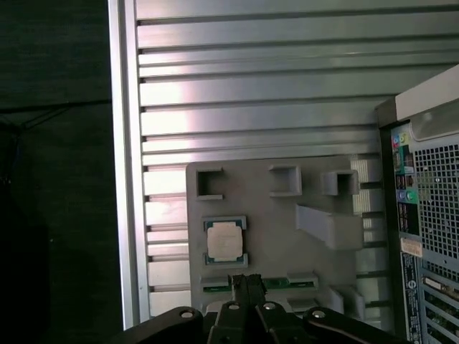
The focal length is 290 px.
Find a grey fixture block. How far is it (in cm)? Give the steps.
Position in the image: (340, 231)
Endpoints: (325, 245), (331, 213)
Apparent size = √((331 - 325)² + (245 - 213)²) = 33 px
Actual size ≈ 2.8 cm
Distance from the camera = focal length × actual size / apparent size = 290 × 2.8 / 33 = 24.6 cm
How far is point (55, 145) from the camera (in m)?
1.216
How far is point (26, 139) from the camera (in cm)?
121.2
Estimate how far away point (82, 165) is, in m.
1.213
